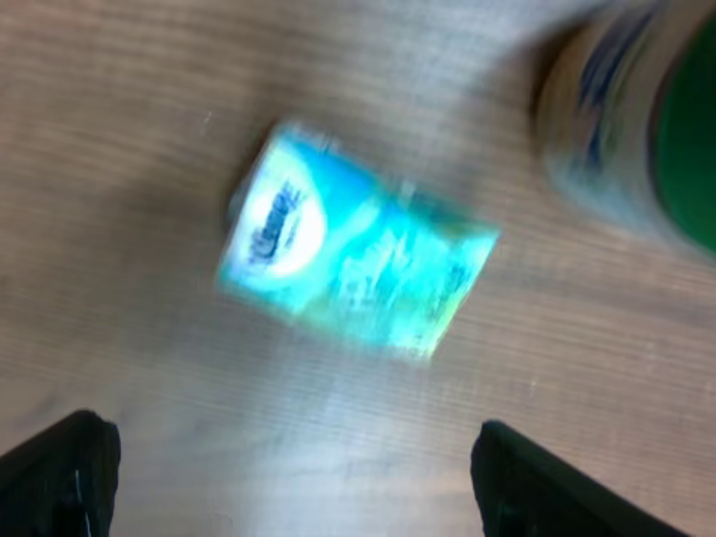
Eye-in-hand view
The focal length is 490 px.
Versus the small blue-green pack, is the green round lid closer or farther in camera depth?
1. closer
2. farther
1.
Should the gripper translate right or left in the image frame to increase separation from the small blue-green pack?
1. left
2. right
1.
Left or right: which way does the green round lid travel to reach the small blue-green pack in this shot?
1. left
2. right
1.
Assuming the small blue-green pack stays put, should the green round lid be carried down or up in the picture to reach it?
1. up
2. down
2.
